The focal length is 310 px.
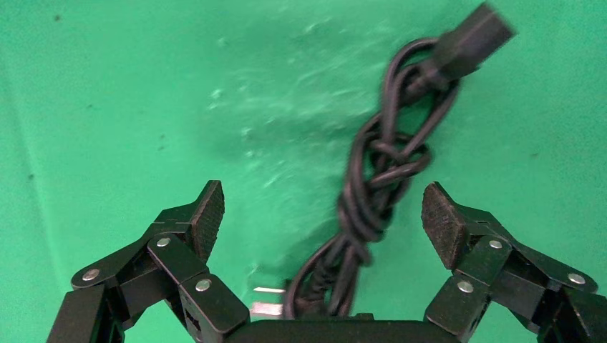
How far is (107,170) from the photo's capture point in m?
0.219

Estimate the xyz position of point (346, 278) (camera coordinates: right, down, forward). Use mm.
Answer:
(27, 66, 199)

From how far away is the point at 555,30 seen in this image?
0.561 ft

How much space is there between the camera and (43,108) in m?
0.211

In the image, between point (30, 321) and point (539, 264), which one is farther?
point (30, 321)

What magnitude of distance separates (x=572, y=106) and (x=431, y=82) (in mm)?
90

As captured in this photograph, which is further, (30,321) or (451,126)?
(30,321)

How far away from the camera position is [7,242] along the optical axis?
0.243 meters

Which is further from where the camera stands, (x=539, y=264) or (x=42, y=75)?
(x=42, y=75)

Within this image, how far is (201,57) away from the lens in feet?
0.634

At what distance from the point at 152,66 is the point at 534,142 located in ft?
0.792

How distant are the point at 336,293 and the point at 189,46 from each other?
0.600ft

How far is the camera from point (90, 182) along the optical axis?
222mm

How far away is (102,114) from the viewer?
8.21 inches

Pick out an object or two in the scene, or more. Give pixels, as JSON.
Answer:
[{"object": "power cord", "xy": [382, 179]}]

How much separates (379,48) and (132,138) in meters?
0.171

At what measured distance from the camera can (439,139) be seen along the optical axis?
0.629 feet

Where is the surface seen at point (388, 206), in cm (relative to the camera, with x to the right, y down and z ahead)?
(5.2, 2.0, 19.4)
